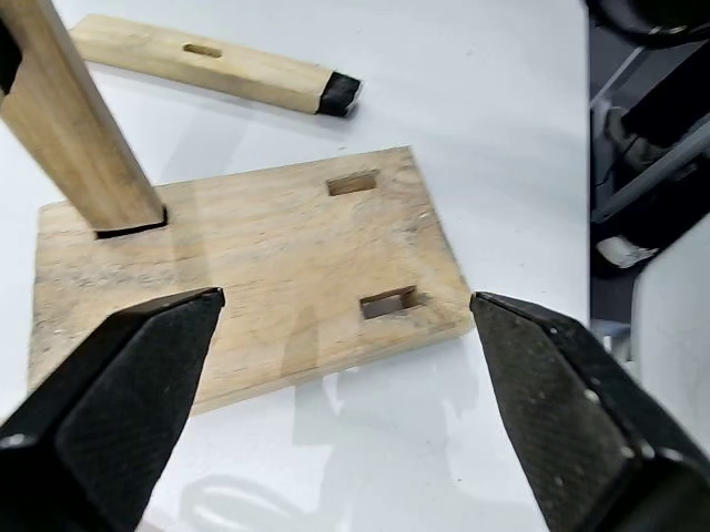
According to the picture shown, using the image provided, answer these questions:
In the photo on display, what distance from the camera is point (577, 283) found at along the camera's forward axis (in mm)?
244

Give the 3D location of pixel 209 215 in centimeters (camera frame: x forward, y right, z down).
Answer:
(20.3, -8.9, -4.2)

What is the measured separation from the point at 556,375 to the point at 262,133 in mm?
278

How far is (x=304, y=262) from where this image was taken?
19.7 centimetres

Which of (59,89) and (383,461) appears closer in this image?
(59,89)

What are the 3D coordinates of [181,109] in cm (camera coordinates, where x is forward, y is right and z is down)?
(27.4, -14.2, -14.3)

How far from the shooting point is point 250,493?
0.18 m

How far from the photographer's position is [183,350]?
7.9cm

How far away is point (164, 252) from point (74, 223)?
0.06 metres

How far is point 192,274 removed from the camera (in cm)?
18.8

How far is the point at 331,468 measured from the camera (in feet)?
0.61

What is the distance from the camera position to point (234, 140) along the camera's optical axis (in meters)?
0.27

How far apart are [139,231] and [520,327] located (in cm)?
20.7

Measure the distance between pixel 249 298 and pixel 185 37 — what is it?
242 mm

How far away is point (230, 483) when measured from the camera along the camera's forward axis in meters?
0.18

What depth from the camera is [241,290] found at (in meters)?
0.19

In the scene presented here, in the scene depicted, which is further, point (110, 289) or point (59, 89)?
point (110, 289)

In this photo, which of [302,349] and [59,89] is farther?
[302,349]

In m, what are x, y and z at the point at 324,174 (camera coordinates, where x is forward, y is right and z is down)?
(0.222, -0.021, -0.073)

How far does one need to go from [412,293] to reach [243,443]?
12.6 centimetres

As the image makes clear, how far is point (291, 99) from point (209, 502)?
27.9 cm
